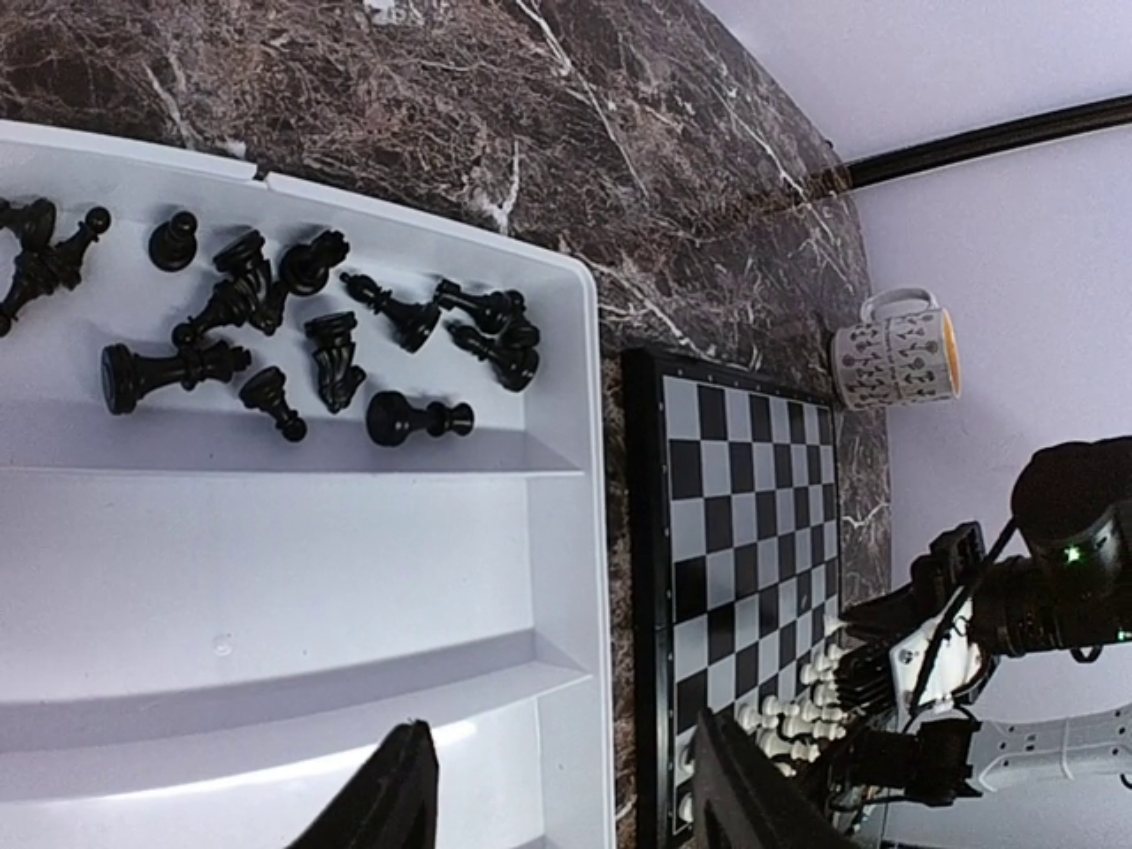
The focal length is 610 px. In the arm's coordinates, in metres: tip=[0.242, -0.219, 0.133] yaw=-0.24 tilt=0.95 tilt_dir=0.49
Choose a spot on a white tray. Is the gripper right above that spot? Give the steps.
White tray: pixel (234, 602)
Spot straight below the gripper: (293, 640)
Gap right in the picture ≈ -0.021 m
Gap up in the picture ≈ 0.012 m
Picture right, in the arm's axes = (cos(yaw), sin(yaw)) = (cos(-0.24), sin(-0.24)) = (0.971, -0.238)
Picture up, in the arm's axes = (-sin(yaw), cos(yaw)) = (0.238, 0.971)
Move = gap right × picture right + gap up × picture up = -0.021 × (0.971, -0.238) + 0.012 × (0.238, 0.971) = (-0.018, 0.017) m
New position = tip + move = (0.242, -0.219) + (-0.018, 0.017) = (0.224, -0.202) m
Distance to move = √((-0.018)² + 0.017²) = 0.025 m
Lined up (within 0.02 m)? 0.025 ≥ 0.02, so no
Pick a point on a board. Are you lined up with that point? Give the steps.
Board: pixel (733, 451)
Spot straight below the gripper: (293, 640)
Gap right in the picture ≈ 0.254 m
Gap up in the picture ≈ 0.078 m
Picture right, in the arm's axes = (cos(yaw), sin(yaw)) = (cos(-0.24), sin(-0.24)) = (0.971, -0.238)
Picture up, in the arm's axes = (-sin(yaw), cos(yaw)) = (0.238, 0.971)
Move = gap right × picture right + gap up × picture up = 0.254 × (0.971, -0.238) + 0.078 × (0.238, 0.971) = (0.265, 0.015) m
New position = tip + move = (0.242, -0.219) + (0.265, 0.015) = (0.507, -0.204) m
Distance to move = √(0.265² + 0.015²) = 0.265 m
Lined up (within 0.02 m)? 0.265 ≥ 0.02, so no
